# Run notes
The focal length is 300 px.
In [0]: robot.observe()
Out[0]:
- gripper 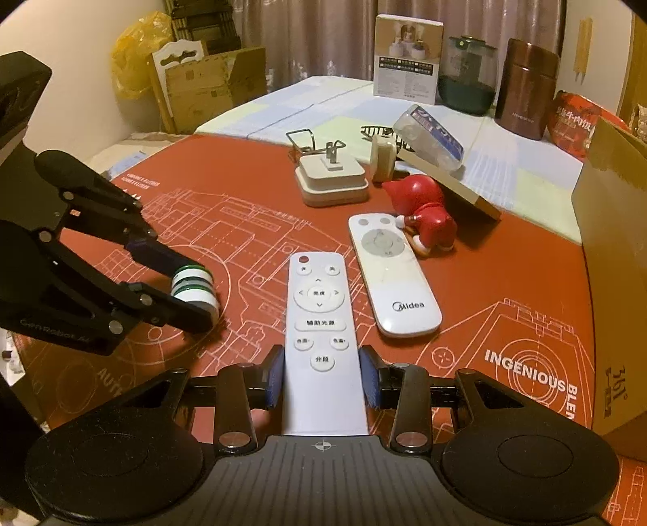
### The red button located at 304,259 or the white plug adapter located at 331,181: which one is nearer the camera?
the red button

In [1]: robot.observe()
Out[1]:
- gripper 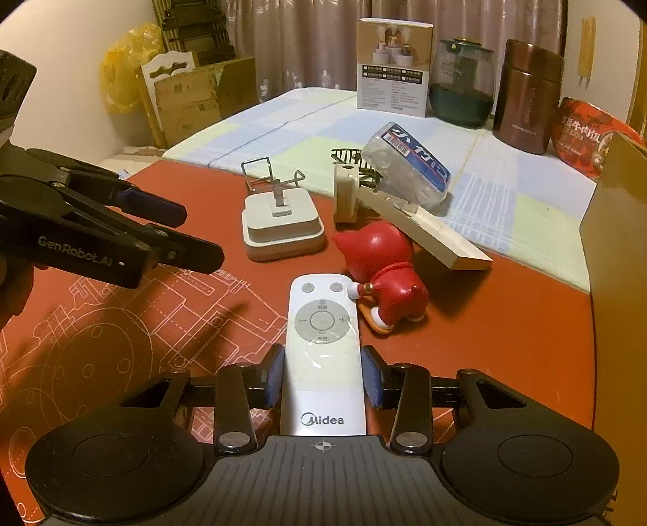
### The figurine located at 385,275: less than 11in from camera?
yes

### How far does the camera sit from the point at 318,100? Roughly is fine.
22in

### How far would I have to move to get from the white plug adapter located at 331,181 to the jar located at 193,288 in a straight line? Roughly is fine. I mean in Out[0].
6in

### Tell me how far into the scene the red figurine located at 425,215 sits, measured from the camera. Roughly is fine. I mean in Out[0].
8in

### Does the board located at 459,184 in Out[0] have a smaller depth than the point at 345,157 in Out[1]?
yes

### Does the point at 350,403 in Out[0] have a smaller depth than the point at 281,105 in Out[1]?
yes

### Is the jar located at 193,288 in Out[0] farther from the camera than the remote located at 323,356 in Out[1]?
yes

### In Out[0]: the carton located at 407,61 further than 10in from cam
yes

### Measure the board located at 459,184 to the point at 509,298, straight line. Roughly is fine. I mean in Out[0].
4in

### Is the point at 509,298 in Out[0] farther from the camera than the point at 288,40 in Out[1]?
no

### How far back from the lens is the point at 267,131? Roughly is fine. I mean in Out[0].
16in

